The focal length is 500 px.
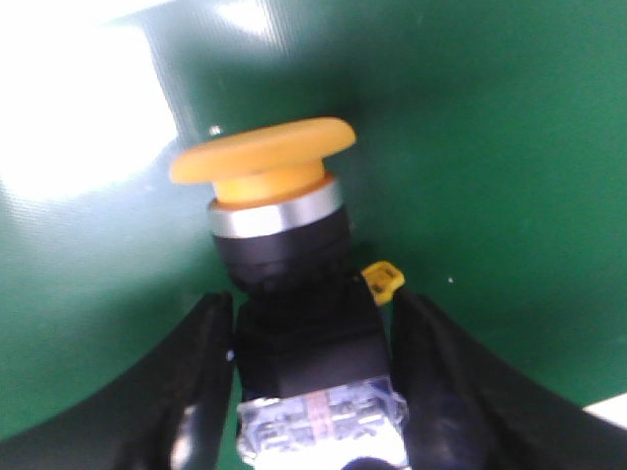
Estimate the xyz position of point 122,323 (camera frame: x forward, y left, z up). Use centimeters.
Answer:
(14.4, 5.5, -2.5)

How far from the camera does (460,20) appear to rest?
0.129 metres

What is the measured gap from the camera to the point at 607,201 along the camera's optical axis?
14.2 cm

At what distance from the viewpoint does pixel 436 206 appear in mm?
140

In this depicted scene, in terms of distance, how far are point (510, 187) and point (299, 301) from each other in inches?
2.84

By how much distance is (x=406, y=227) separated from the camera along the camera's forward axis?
0.140m

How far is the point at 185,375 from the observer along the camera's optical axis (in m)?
0.084

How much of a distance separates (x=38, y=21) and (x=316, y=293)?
0.096m

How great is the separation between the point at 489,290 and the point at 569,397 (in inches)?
1.72

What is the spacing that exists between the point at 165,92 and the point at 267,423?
0.085 m

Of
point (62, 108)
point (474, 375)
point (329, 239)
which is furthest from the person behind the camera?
point (62, 108)

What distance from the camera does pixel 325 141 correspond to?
0.099m

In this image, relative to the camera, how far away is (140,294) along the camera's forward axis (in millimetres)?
142

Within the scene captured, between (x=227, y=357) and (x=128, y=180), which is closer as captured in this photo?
(x=227, y=357)

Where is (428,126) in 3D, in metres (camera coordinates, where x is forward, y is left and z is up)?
(0.135, -0.031, 0.030)

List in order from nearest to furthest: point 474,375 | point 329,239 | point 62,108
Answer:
point 474,375, point 329,239, point 62,108

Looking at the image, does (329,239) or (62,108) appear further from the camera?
(62,108)

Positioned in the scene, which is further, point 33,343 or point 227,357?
point 33,343

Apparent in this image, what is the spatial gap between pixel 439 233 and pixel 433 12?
5.9 cm

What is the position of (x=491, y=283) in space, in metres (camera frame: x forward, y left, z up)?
(0.145, -0.052, -0.014)

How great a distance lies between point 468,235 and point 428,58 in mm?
50

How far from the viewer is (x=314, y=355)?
0.105 m

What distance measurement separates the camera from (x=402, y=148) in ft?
0.445
